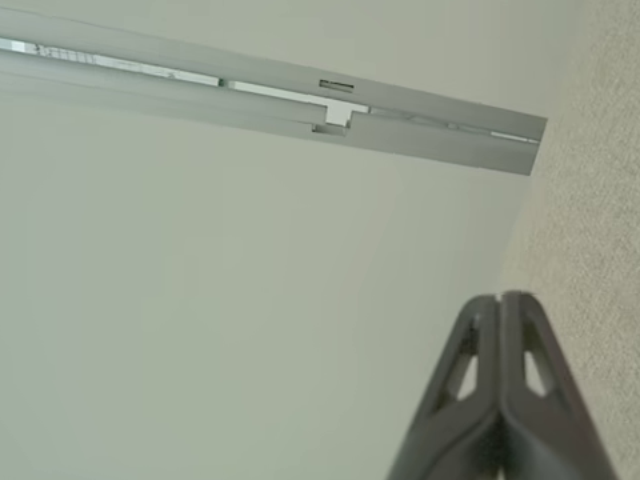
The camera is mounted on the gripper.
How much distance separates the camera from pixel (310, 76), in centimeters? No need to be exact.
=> 65cm or so.
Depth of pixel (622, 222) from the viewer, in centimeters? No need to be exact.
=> The depth is 26cm.
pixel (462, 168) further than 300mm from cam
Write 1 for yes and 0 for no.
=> 1
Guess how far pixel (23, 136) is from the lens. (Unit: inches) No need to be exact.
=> I'd say 28in.
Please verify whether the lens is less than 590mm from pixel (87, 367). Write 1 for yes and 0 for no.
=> 0
